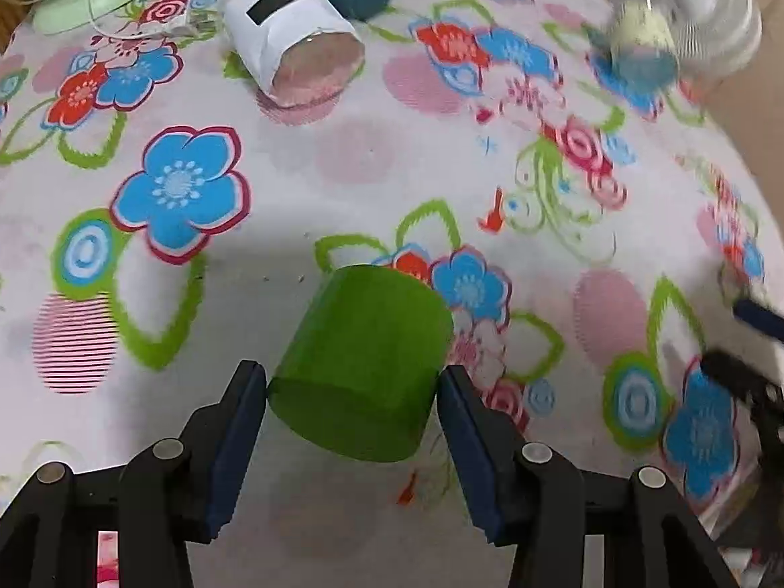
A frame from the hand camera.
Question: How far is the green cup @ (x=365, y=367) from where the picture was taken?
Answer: Depth: 0.101 m.

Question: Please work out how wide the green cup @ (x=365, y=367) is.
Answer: I'd estimate 0.042 m.

